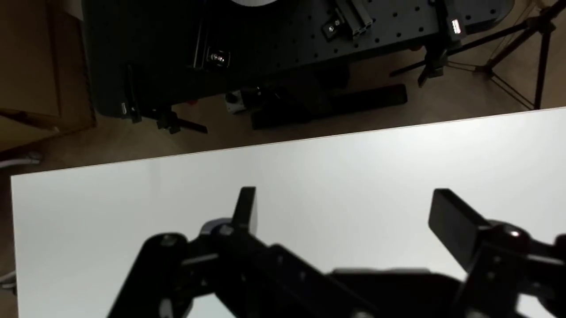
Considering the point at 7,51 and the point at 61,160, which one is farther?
the point at 61,160

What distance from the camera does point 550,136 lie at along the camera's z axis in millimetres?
464

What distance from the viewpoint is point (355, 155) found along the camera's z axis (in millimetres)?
529

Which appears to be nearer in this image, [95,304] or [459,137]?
[459,137]

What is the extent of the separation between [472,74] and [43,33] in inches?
69.97

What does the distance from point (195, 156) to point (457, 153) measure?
441 mm

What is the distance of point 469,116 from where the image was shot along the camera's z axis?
1.259 meters

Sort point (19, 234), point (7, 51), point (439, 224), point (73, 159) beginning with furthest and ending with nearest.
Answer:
point (73, 159)
point (7, 51)
point (19, 234)
point (439, 224)

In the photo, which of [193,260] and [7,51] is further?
[7,51]

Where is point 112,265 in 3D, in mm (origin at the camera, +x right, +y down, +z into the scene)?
(-339, 208, 640)

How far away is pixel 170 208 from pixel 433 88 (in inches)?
44.07

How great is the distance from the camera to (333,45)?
0.514 meters

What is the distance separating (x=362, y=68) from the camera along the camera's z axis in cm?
135.5

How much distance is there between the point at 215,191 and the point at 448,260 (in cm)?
40.0

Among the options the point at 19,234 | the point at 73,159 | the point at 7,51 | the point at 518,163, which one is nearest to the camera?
the point at 518,163

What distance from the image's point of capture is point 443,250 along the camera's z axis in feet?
1.636

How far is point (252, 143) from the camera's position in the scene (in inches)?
57.79

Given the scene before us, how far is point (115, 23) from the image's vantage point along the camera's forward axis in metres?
0.615

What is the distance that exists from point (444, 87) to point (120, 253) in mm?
1242

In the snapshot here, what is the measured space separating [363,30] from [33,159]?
72.53 inches

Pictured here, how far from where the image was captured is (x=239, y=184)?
0.578 meters

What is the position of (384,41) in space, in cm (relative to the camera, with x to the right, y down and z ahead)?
(15.1, -18.1, 49.1)

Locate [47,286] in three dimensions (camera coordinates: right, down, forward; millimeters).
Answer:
(-497, 265, 679)
